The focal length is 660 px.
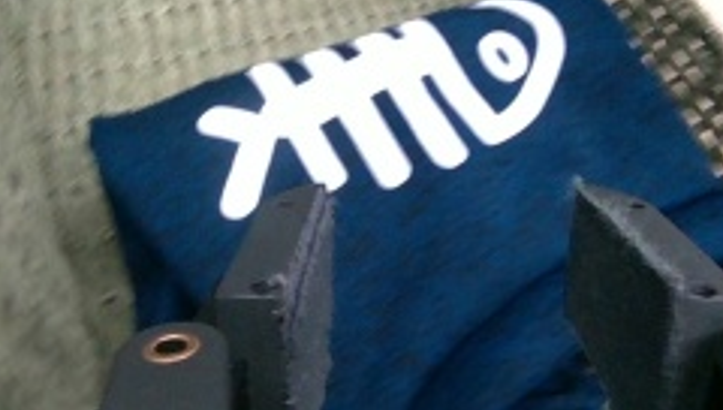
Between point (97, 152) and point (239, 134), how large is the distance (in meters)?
0.04

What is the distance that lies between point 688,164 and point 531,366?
110mm

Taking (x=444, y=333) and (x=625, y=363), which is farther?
(x=444, y=333)

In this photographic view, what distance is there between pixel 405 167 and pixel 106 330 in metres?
0.12

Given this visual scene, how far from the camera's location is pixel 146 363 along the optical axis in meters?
0.07

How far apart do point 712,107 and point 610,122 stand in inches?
2.03

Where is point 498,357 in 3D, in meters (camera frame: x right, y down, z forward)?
(0.039, 0.043, 0.186)

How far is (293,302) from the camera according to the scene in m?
0.08

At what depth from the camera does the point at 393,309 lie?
194mm

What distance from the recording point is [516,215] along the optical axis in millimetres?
213

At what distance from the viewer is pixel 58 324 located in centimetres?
18.6

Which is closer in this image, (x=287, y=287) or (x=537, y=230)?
(x=287, y=287)

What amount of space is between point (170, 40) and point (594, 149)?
0.19 metres

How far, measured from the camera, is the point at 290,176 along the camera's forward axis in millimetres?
211

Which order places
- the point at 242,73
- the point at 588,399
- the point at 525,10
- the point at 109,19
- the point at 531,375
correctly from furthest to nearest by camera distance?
1. the point at 109,19
2. the point at 525,10
3. the point at 242,73
4. the point at 588,399
5. the point at 531,375

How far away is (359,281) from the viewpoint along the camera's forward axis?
197mm

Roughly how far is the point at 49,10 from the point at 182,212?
6.06 inches

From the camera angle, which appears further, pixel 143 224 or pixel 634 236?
pixel 143 224

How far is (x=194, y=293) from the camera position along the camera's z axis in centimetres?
19.4

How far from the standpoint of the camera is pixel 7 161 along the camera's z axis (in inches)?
7.35

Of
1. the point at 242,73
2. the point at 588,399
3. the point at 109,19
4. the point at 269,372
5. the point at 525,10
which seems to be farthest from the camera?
the point at 109,19

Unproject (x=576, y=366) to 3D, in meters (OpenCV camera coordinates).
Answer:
(0.065, 0.049, 0.195)

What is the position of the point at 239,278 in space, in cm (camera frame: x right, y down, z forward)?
(-1.4, 0.9, 7.9)
